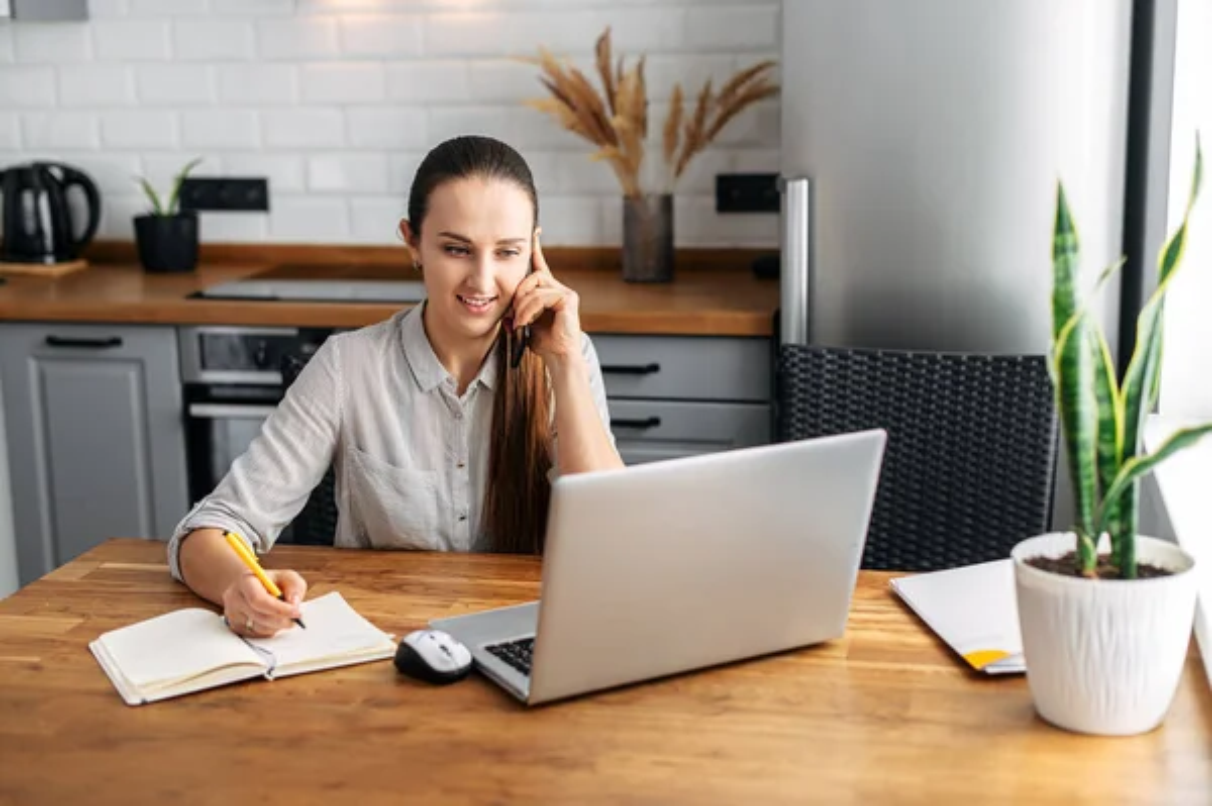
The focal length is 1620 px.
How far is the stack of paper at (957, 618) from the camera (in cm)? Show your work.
Opposite edges: (891, 587), (1015, 587)
True span ≈ 13.4 cm
Apparent span = 1015 - 891 = 124 px
Distance = focal length * true span / apparent span = 1620 * 13.4 / 124 = 175.1 cm
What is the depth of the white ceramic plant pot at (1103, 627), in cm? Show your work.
Opposite edges: (1073, 533), (1073, 731)
True span ≈ 17.7 cm
Apparent span = 731 - 533 = 198 px
Distance = focal length * true span / apparent span = 1620 * 17.7 / 198 = 144.8 cm
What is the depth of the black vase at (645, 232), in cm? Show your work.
Opposite edges: (648, 193), (648, 282)
True span ≈ 19.4 cm
Apparent span = 282 - 193 = 89 px
Distance = focal length * true span / apparent span = 1620 * 19.4 / 89 = 353.1 cm
